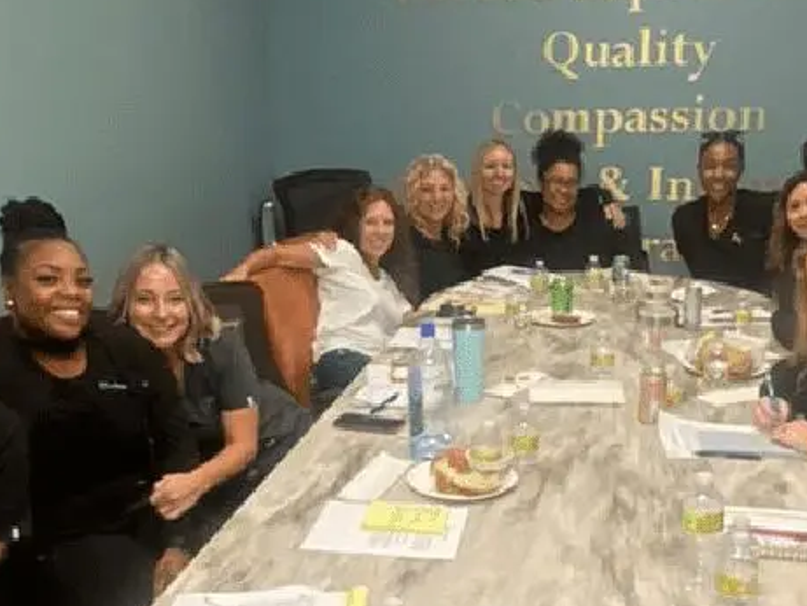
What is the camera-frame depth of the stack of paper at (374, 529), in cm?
202.5
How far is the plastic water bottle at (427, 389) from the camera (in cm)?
264.3
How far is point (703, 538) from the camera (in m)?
1.98
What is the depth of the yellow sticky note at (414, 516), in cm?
206.8
